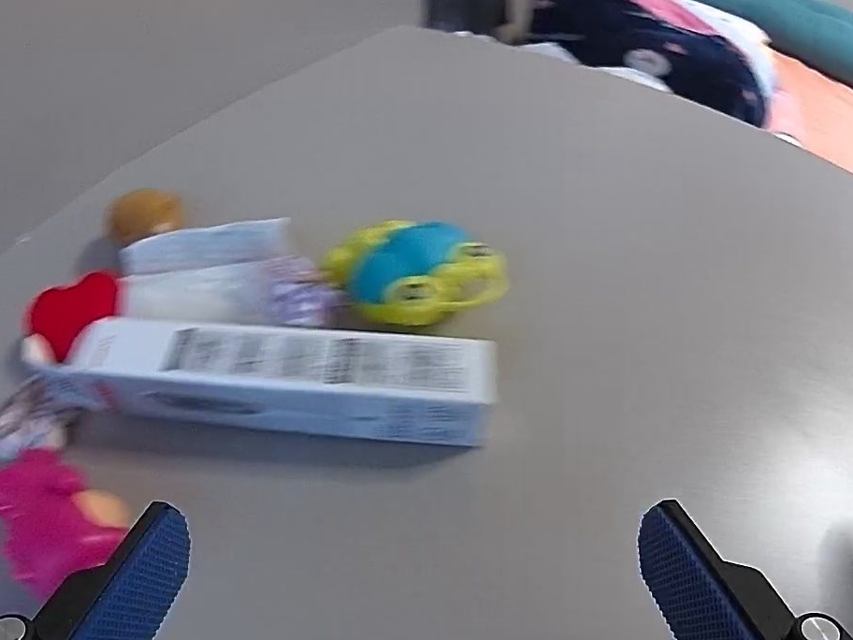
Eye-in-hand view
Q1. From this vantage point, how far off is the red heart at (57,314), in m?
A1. Estimated at 0.207 meters.

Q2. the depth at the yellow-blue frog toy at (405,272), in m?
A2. Around 0.213 meters.

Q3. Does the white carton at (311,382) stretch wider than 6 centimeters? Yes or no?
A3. no

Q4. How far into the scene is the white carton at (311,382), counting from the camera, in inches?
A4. Depth: 7.0 inches.

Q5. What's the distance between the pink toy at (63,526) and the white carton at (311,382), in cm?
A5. Around 8.8 centimeters, point to point.

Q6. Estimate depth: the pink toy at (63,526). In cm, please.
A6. It's about 13.6 centimeters away.

